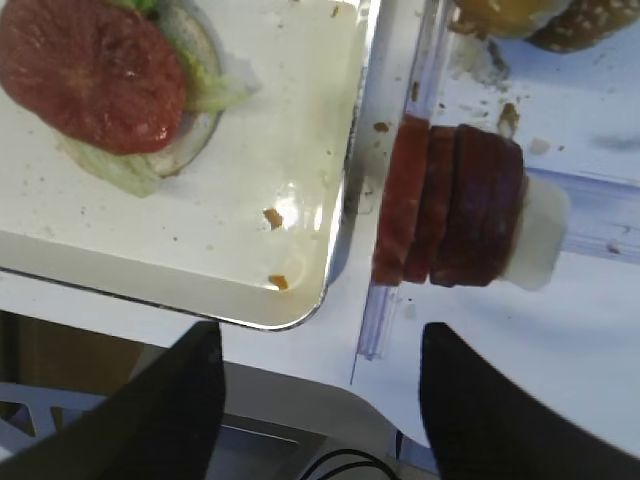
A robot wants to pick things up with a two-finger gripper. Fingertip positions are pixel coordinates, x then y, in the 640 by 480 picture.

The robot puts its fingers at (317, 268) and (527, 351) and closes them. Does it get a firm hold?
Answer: No

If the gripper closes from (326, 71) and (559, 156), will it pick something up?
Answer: No

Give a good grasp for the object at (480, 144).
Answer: [[352, 188], [583, 232]]

